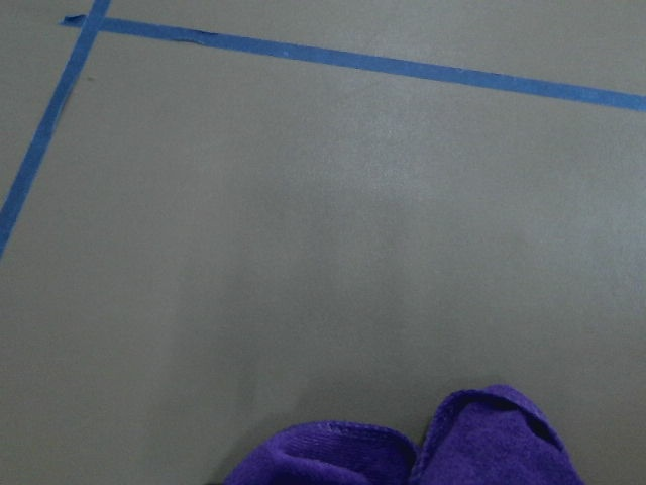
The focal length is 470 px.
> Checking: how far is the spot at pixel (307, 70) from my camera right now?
25.9 centimeters
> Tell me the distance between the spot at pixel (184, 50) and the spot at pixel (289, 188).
10.5 centimeters
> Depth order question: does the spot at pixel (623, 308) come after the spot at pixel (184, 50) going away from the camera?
No
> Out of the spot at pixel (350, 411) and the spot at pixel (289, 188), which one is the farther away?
The spot at pixel (289, 188)
